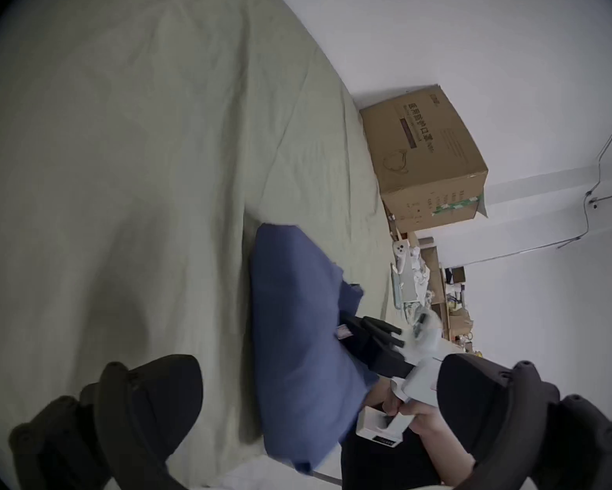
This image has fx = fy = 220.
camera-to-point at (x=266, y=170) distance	23.6 cm
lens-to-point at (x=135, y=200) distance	11.1 cm
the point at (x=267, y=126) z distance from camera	25.4 cm
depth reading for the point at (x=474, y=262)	245.4 cm
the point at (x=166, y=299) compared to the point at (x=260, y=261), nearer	The point at (x=166, y=299)
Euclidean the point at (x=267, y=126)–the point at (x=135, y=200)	19.6 cm
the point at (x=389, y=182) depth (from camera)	90.2 cm
